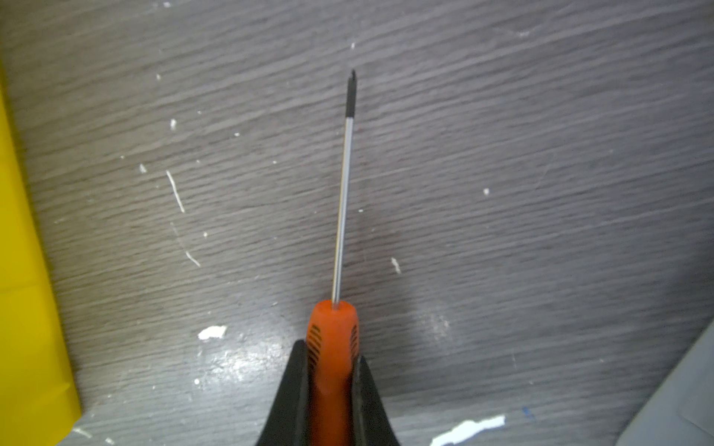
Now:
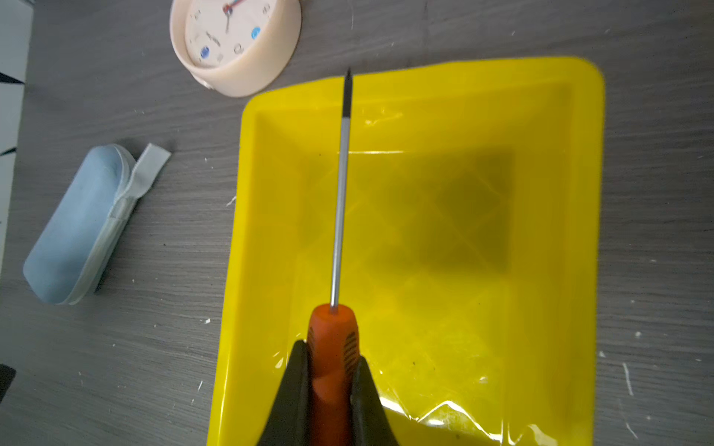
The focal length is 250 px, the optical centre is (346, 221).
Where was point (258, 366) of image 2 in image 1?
out of view
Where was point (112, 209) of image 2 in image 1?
out of view
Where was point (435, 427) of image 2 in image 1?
out of view
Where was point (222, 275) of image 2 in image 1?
out of view
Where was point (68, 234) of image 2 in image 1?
out of view
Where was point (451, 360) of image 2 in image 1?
out of view
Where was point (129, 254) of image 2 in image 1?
out of view
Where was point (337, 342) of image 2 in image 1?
moved
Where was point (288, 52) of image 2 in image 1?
out of view
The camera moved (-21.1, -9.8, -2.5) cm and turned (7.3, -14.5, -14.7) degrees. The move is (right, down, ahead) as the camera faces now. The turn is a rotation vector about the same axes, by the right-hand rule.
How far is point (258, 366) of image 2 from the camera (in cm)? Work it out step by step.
Same point in image 1: out of view, so can't triangulate
Estimated depth ~ 17.4 cm
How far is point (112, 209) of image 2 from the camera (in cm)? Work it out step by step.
Same point in image 1: out of view, so can't triangulate
Estimated depth ~ 25.4 cm
